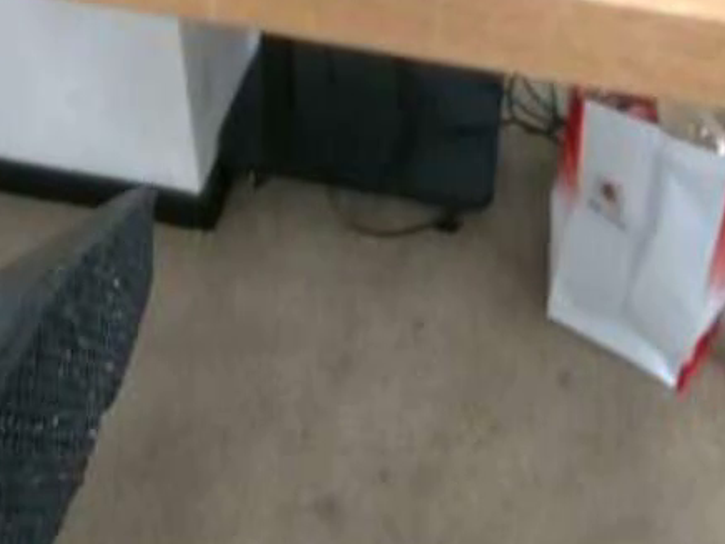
Prompt: Let me know whether the spot at pixel (113, 331) is farther from the camera than 50 mm. Format: JSON
Response: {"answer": true}

Prompt: Estimate the distance between the camera and the spot at pixel (175, 230). [millimeters] Format: JSON
Response: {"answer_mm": 1285}

Prompt: Under 2000 mm from the camera, the spot at pixel (195, 501)? Format: JSON
Response: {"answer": true}

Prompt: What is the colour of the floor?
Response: Brownish beige.

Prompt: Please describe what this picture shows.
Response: The picture shows a slightly blurry view beneath a wooden surface, with a bag, a dark panel-like object and cables on a carpet-like floor, a pale block-like structure with a black base, and a dark textured object at the left edge.

Prompt: Give me the depth of the small white-and-red bag seen at (660, 233). [millimeters] Format: JSON
Response: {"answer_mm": 986}

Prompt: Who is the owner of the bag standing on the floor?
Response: The photo does not show who owns the bag.

